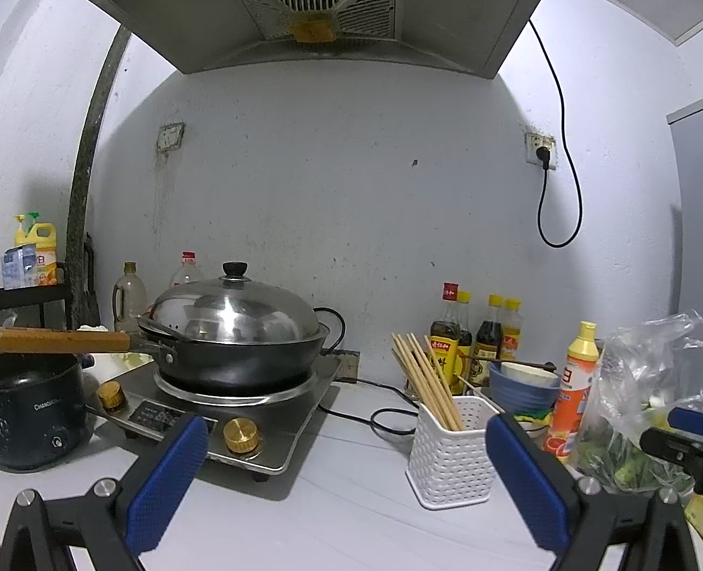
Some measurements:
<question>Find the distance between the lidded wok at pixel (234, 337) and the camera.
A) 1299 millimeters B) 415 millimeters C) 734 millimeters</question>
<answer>B)</answer>
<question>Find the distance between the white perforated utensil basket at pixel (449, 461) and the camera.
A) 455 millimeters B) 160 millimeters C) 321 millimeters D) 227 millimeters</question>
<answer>C)</answer>
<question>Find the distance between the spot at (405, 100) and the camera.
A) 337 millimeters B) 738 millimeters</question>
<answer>B)</answer>
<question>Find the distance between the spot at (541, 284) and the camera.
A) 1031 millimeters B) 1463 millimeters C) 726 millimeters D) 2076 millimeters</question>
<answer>C)</answer>
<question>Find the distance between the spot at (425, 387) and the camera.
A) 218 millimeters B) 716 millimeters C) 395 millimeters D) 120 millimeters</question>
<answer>C)</answer>
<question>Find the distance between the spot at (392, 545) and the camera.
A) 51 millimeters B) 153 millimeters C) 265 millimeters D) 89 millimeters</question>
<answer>C)</answer>
